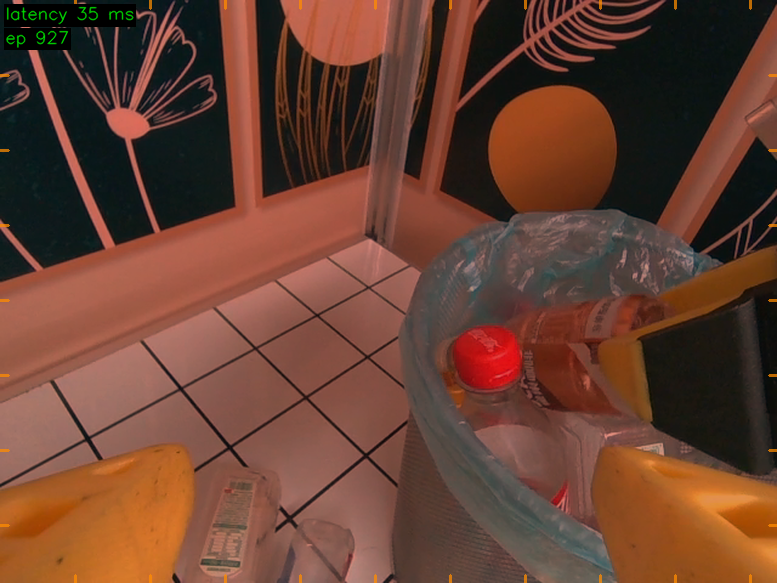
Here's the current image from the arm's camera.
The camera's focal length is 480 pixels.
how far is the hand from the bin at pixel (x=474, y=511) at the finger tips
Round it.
Distance from the fingertips to the bin at pixel (x=474, y=511): 14 centimetres.

